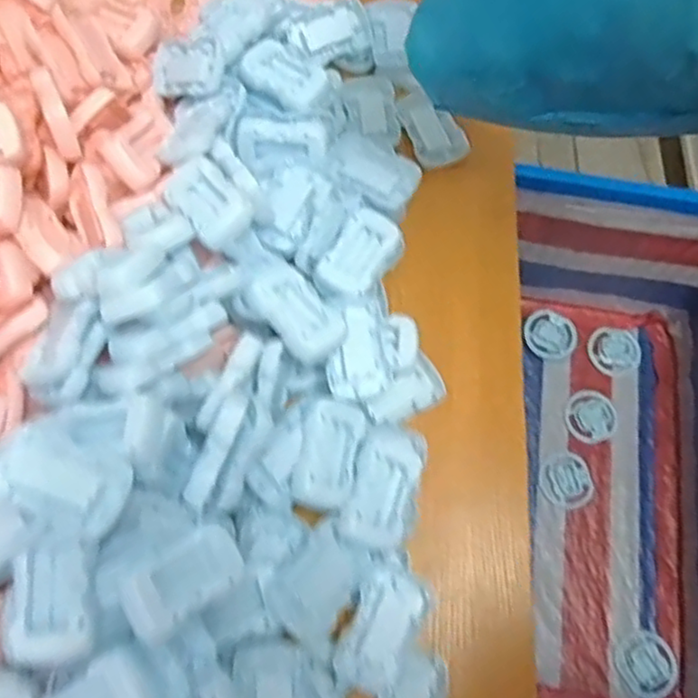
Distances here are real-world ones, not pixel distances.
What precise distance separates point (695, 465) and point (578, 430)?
0.722 ft

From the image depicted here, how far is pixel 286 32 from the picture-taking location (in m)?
0.718

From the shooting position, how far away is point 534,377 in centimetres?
142.4

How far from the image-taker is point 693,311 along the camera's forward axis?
4.663ft

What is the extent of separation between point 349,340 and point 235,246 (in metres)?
0.127

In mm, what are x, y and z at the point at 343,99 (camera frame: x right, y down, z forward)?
(-6, -270, 725)

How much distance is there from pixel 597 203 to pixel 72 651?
1.043 m

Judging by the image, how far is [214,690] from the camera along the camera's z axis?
47.7cm

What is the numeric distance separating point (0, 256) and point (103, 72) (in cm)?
22.3

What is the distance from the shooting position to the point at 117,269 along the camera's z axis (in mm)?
470

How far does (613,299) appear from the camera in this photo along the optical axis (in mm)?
1477

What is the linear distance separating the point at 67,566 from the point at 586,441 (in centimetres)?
115.6

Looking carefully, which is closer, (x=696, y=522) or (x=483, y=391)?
(x=483, y=391)

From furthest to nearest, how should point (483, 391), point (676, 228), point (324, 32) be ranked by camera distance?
point (676, 228) → point (324, 32) → point (483, 391)

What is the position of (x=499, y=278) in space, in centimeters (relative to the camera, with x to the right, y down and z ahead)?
(14.5, -6.8, 65.3)

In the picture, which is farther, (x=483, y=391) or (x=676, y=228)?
(x=676, y=228)

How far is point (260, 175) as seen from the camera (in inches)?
25.50

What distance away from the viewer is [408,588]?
0.541 metres

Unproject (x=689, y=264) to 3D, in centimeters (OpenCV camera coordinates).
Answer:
(63.4, -15.9, 126.8)

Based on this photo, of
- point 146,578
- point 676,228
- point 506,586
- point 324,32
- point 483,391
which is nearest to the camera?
point 146,578

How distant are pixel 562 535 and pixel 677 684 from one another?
313mm

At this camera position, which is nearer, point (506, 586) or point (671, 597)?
point (506, 586)

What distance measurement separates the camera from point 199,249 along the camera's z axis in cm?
56.3
